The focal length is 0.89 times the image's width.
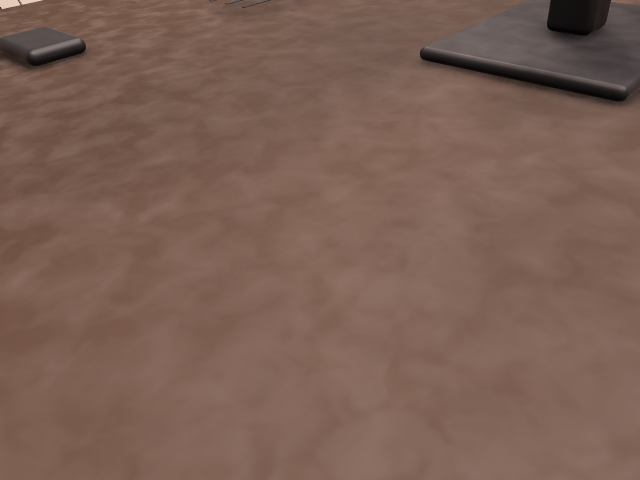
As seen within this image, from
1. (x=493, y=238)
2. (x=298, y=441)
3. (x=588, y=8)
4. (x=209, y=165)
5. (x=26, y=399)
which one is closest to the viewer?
(x=298, y=441)

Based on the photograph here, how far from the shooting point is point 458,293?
368 millimetres

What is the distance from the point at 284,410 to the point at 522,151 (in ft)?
1.131

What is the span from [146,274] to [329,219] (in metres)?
0.143

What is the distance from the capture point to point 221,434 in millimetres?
291

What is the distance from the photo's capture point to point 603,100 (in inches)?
23.81

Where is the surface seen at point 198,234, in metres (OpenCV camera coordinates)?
(-0.094, -0.004, 0.442)

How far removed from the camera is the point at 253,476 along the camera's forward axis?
10.67 inches

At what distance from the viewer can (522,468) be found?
0.266m

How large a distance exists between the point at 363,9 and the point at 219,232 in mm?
678

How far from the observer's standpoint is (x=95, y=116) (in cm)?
65.3

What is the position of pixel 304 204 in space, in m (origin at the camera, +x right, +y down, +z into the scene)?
(-0.013, -0.029, 0.469)

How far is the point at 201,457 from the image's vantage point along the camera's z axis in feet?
0.922

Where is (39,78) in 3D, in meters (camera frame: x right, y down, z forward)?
(-0.380, -0.219, 0.778)

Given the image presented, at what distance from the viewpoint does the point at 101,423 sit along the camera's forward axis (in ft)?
0.989

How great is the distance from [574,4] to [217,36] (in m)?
0.510

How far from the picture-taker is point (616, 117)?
0.569 m

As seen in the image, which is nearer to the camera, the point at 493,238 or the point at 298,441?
the point at 298,441

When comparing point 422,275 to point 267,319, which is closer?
point 267,319

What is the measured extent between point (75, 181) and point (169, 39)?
453 millimetres

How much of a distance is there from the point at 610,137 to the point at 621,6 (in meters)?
0.418

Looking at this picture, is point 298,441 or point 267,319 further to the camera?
point 267,319

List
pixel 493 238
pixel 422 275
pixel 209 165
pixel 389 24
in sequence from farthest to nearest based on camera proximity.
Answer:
pixel 389 24
pixel 209 165
pixel 493 238
pixel 422 275
